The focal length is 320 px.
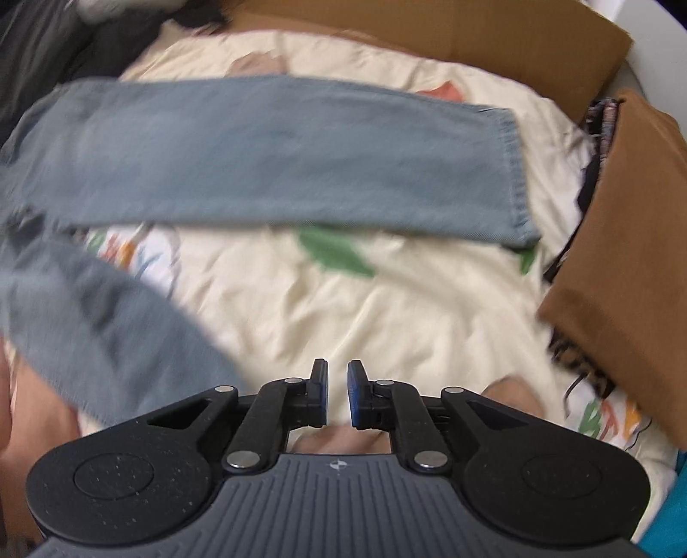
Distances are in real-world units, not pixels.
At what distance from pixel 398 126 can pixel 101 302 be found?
35.5 cm

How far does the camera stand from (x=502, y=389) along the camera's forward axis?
8.83 inches

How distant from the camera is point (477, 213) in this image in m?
0.272

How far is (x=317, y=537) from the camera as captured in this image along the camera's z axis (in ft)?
0.127

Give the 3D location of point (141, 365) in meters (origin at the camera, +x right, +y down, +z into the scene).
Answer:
(-0.165, 0.063, 0.229)

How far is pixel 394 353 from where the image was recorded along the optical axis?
0.795 ft

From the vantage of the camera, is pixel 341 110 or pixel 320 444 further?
pixel 341 110

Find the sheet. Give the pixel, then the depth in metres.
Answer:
[386, 308], 0.254 metres

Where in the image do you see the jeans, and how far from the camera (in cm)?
[274, 150], 30.7 cm

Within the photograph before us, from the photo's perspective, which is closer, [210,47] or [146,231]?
[146,231]

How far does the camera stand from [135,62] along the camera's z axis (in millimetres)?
390

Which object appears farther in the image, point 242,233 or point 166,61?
point 166,61

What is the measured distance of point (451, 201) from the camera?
0.281m

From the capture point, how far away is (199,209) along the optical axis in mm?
282

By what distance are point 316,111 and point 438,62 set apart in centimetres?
21.9

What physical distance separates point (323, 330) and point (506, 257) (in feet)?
0.562

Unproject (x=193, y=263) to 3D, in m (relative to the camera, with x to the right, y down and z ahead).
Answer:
(-0.131, -0.025, 0.270)

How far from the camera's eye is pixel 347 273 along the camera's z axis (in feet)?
0.864

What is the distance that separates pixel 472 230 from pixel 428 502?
25.7cm
